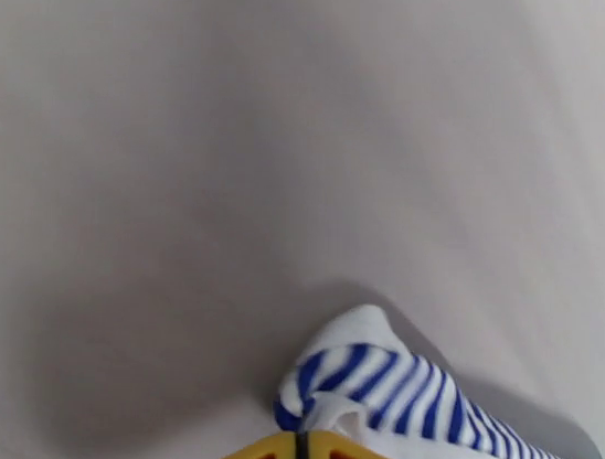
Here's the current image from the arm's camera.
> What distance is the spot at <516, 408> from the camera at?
168 mm.
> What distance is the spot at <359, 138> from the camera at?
113 mm.
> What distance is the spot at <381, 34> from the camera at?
115 mm.
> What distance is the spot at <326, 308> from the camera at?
112 mm.
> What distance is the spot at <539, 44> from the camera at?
158 mm.
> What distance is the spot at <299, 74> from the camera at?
103 mm.
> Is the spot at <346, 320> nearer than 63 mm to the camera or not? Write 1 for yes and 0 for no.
0
